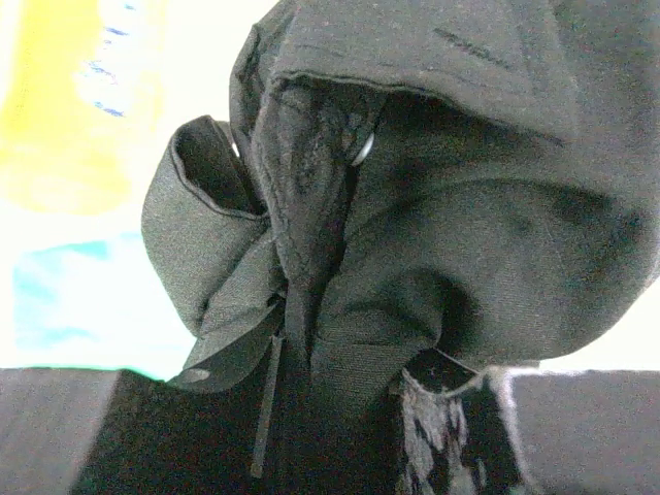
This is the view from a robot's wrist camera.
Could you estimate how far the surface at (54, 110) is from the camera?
approx. 27.1 cm
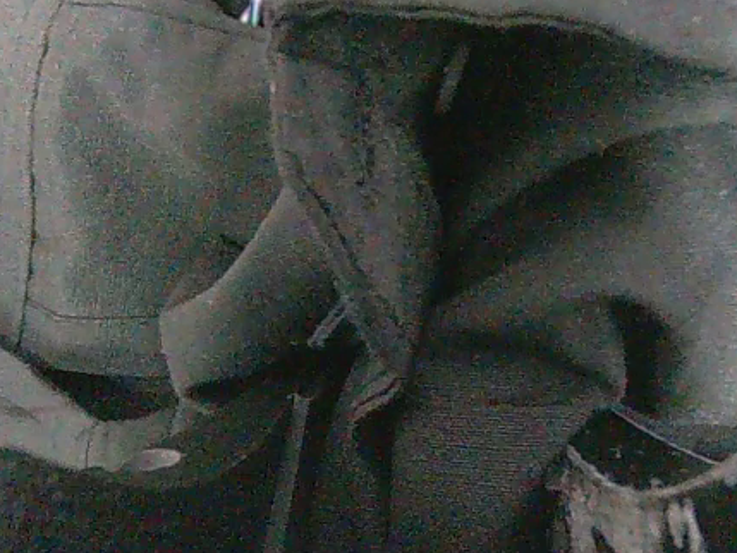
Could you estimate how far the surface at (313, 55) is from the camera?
approx. 6.8 cm
